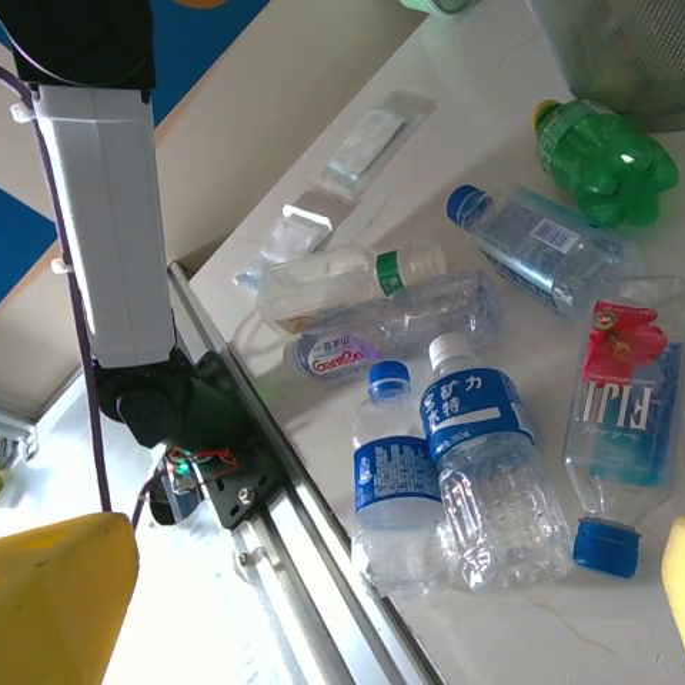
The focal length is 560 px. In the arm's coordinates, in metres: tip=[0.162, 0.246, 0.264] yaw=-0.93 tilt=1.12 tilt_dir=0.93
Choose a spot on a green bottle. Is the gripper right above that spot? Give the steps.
Green bottle: at (602, 151)
Where the gripper would land: (656, 649)
Error right in the picture ≈ 0.042 m (measured parallel to the ground, though from here the point appears left of the landing spot)
Error up in the picture ≈ 0.276 m
Picture right, in the arm's axes = (cos(yaw), sin(yaw)) = (cos(-0.93), sin(-0.93)) = (0.598, -0.802)
Picture up, in the arm's axes = (-sin(yaw), cos(yaw)) = (0.802, 0.598)
Move = error right * picture right + error up * picture up = 0.042 * (0.598, -0.802) + 0.276 * (0.802, 0.598) = (0.246, 0.131) m
Target = tip + move = (0.162, 0.246) + (0.246, 0.131) = (0.408, 0.377) m
Distance to move = sqrt(0.246^2 + 0.131^2) = 0.279 m
Lined up (within 0.02 m)? 0.279 >= 0.02, so no
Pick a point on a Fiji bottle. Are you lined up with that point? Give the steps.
Fiji bottle: at (630, 393)
Where the gripper would land: (656, 649)
Error right in the picture ≈ 0.022 m (measured parallel to the ground, though from here the point appears left of the landing spot)
Error up in the picture ≈ 0.113 m
Picture right, in the arm's axes = (cos(yaw), sin(yaw)) = (cos(-0.93), sin(-0.93)) = (0.598, -0.802)
Picture up, in the arm's axes = (-sin(yaw), cos(yaw)) = (0.802, 0.598)
Move = error right * picture right + error up * picture up = 0.022 * (0.598, -0.802) + 0.113 * (0.802, 0.598) = (0.104, 0.050) m
Target = tip + move = (0.162, 0.246) + (0.104, 0.050) = (0.266, 0.296) m
Distance to move = sqrt(0.104^2 + 0.050^2) = 0.115 m
Lined up (within 0.02 m)? 0.115 >= 0.02, so no
